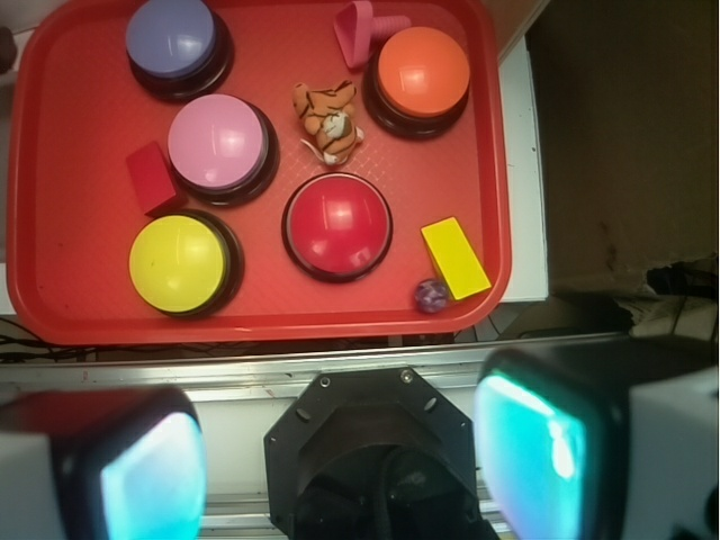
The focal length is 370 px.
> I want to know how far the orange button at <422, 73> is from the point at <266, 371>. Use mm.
255 mm.
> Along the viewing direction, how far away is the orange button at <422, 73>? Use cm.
27.3 cm.
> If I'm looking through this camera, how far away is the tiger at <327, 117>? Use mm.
275 mm.
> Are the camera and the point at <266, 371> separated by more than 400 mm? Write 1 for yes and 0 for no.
0
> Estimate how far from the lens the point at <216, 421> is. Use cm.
28.9 cm.
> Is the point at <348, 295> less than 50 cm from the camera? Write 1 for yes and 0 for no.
1
